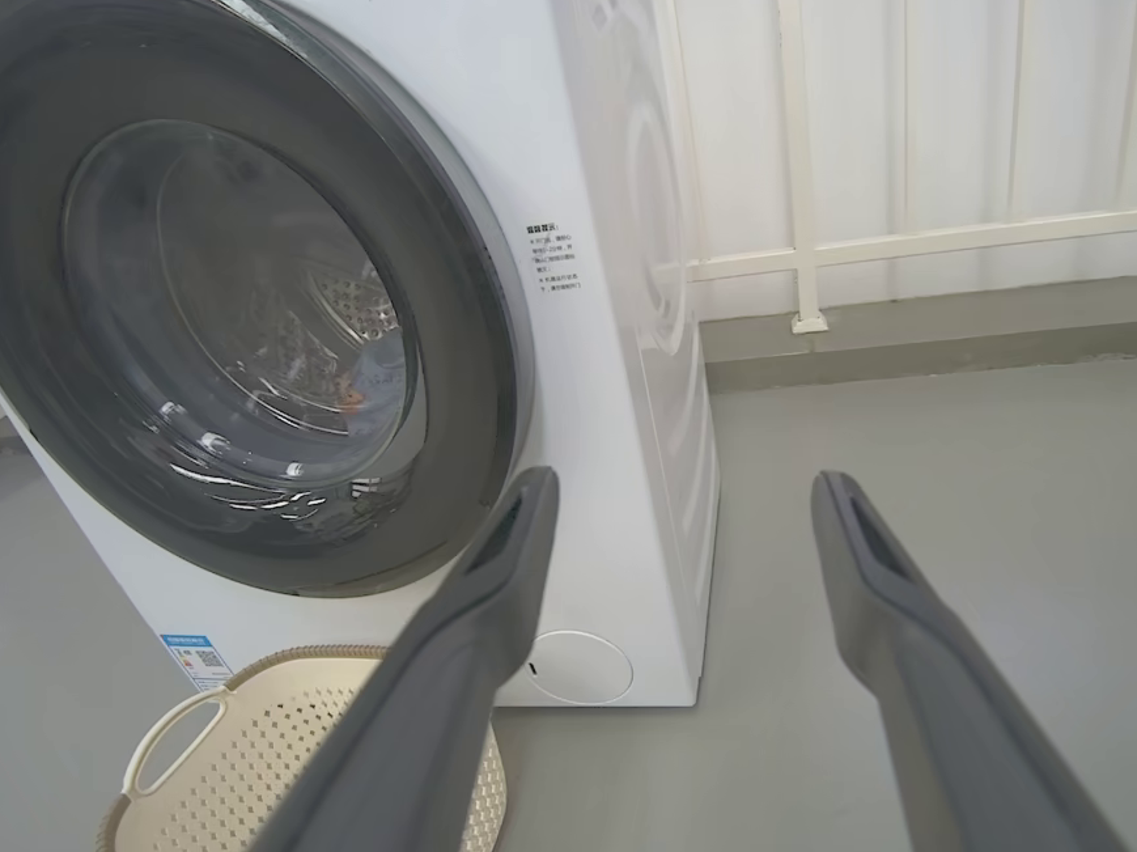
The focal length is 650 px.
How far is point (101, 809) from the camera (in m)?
0.629
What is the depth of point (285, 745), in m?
0.614
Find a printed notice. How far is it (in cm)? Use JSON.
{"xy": [546, 237], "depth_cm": 42.9}
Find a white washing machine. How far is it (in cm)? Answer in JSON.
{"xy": [262, 145], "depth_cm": 41.5}
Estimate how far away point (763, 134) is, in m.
1.089
